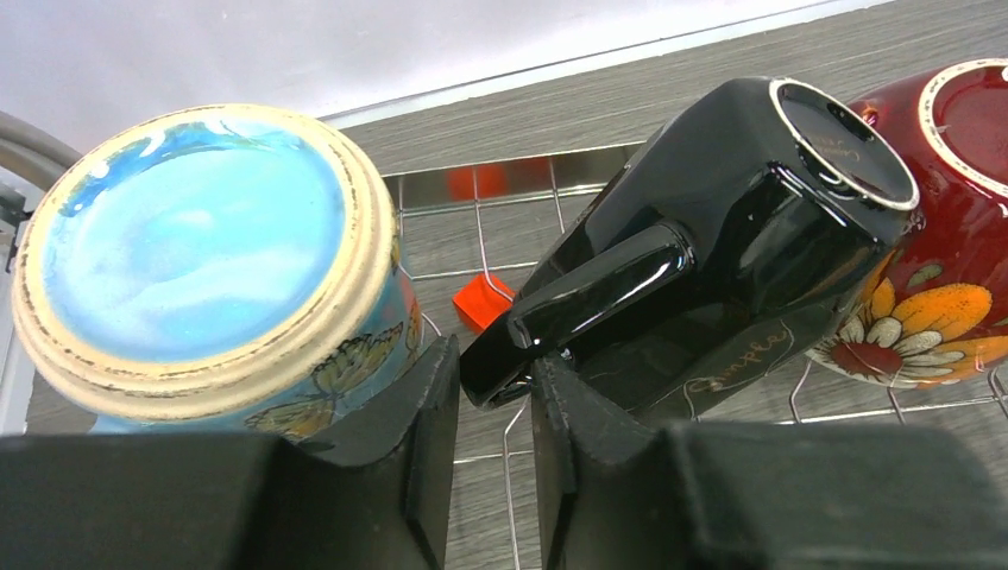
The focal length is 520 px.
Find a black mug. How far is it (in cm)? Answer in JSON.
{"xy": [701, 276], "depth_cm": 11.7}
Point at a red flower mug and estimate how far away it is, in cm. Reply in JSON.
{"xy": [921, 337], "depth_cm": 16.5}
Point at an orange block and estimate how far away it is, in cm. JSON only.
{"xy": [480, 303], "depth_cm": 25.4}
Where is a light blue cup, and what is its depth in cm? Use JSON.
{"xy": [219, 311], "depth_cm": 10.5}
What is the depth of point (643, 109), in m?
0.332
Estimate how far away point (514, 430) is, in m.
0.250
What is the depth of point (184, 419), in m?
0.101
